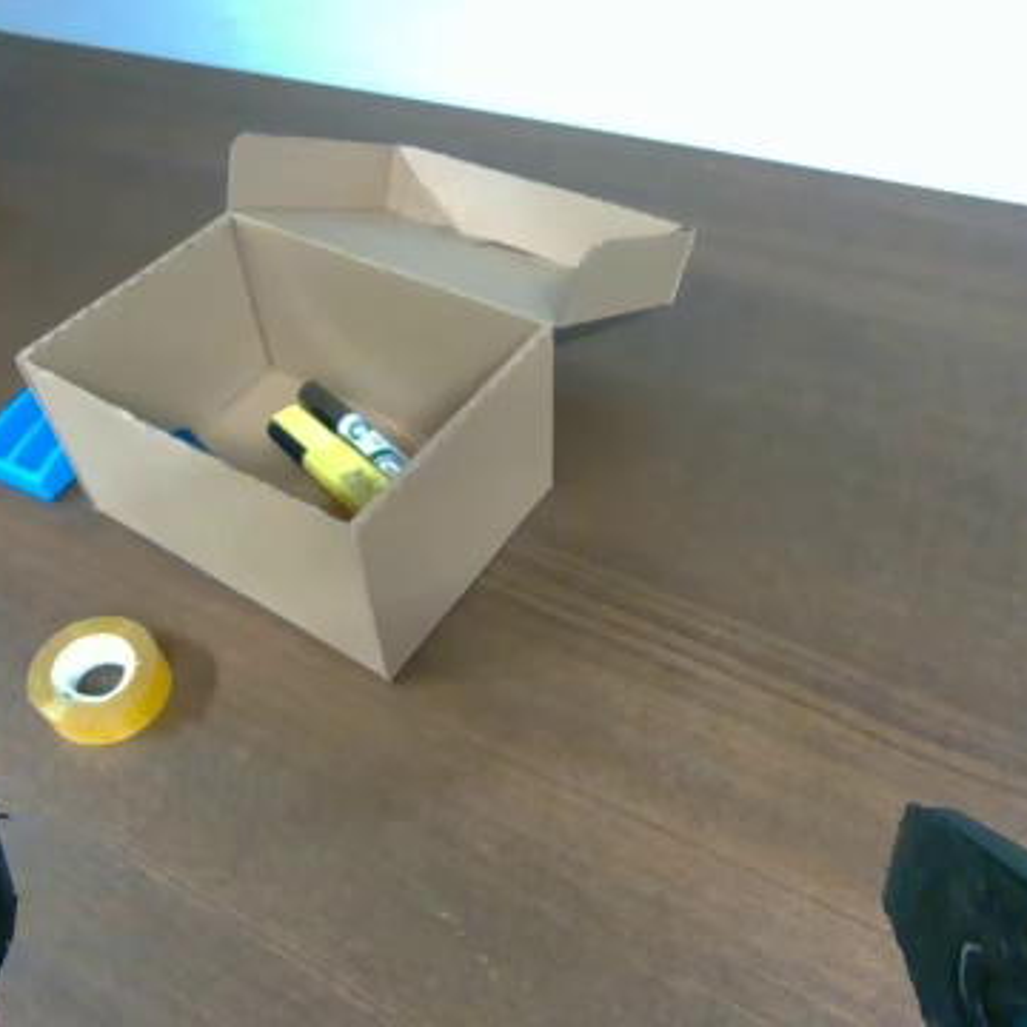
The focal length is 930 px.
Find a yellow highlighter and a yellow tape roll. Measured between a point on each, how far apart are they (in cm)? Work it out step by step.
Yellow highlighter: pixel (303, 437), depth ≈ 48.2 cm
Yellow tape roll: pixel (101, 674), depth ≈ 40.6 cm
Offset in the image plane ≈ 13.4 cm
Depth offset = 48.2 − 40.6 = 7.6 cm
Distance = √(offset in the image plane² + depth offset²) = √(13.4² + 7.6²) = 15.4 cm
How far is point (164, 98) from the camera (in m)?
0.80
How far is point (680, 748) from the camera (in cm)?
36.8
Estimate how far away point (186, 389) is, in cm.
49.0
